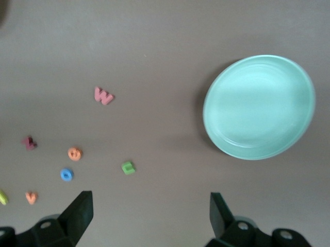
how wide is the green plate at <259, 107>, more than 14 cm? Yep.
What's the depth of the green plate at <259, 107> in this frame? Roughly 15.1 in from the viewpoint.
